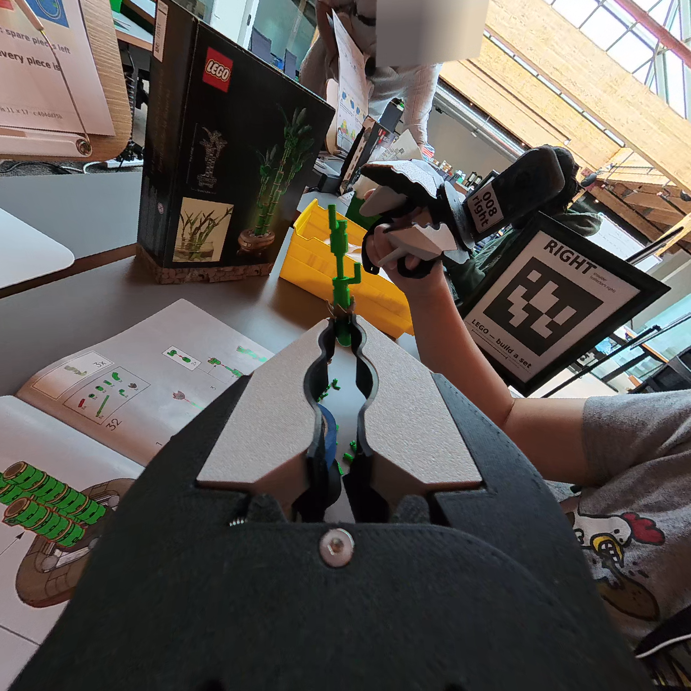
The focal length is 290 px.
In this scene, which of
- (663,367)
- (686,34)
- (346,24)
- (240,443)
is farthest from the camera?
(686,34)

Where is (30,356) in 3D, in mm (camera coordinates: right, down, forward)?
(-266, 10, 245)

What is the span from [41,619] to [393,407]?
238 mm

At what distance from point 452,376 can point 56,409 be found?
15.90 inches

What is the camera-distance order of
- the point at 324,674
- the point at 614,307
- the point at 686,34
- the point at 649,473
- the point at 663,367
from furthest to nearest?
the point at 686,34 → the point at 663,367 → the point at 614,307 → the point at 649,473 → the point at 324,674

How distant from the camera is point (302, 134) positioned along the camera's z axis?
1.197 ft

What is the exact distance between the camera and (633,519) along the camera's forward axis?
28.1cm

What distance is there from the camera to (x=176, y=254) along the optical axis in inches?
14.17

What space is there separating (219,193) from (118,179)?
0.960ft

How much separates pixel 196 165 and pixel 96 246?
18.1cm

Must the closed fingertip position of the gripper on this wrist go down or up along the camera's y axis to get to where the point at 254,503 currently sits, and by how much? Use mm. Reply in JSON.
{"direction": "down", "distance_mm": 47}

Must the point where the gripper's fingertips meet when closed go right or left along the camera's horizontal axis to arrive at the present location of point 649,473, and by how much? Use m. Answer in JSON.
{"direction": "right", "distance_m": 0.307}

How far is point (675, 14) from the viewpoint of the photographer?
4289 mm

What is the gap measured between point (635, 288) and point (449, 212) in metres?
0.467

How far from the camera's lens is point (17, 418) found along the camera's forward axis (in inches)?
8.15

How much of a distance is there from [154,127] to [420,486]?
39.9cm

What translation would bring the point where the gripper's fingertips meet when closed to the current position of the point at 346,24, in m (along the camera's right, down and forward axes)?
(0.003, -1.265, 1.003)

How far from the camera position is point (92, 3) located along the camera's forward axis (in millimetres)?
243

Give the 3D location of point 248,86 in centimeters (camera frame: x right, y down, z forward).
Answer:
(-9.6, -25.5, 28.6)

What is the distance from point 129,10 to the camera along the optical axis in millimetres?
1597

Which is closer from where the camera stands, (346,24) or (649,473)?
(649,473)

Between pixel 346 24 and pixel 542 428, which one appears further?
pixel 346 24

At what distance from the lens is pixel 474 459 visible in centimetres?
6.9

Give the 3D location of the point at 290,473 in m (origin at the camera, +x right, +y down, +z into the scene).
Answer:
(-0.013, 0.030, 0.068)

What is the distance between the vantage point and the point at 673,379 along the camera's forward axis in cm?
139.9

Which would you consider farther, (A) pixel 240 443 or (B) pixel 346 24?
(B) pixel 346 24

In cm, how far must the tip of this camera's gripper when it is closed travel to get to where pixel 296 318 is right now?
33.2
